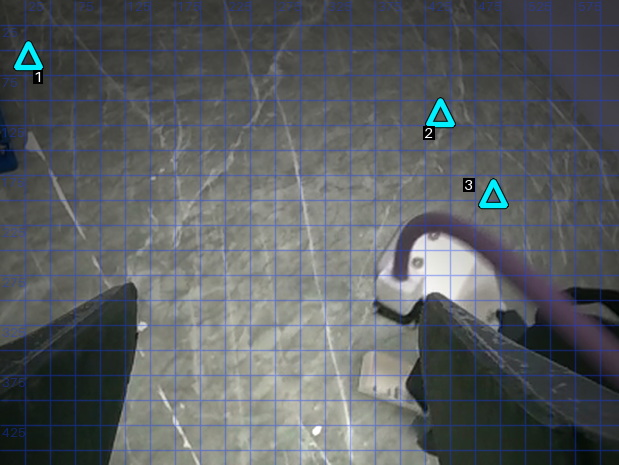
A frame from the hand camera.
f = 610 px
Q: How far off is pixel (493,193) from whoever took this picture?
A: 24 inches
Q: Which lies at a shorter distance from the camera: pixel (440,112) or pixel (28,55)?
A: pixel (28,55)
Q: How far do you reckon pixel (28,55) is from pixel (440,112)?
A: 16 inches
